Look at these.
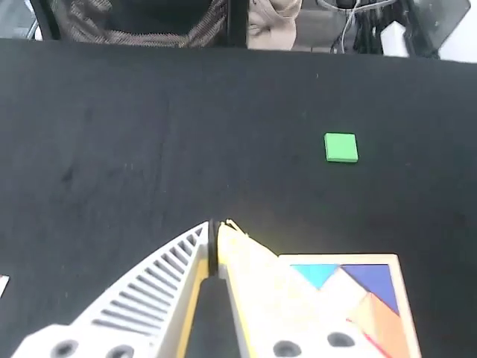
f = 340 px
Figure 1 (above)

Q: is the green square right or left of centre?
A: right
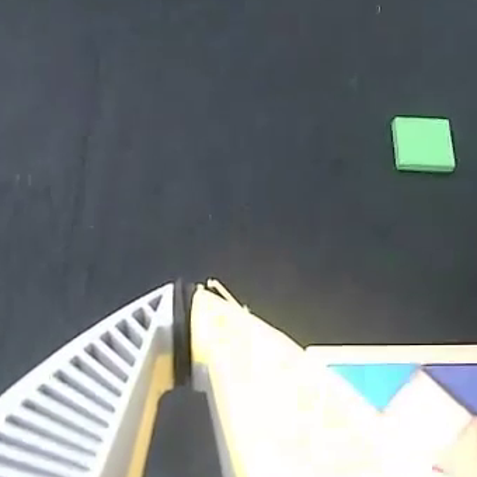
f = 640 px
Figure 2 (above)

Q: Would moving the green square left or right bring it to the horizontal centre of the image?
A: left
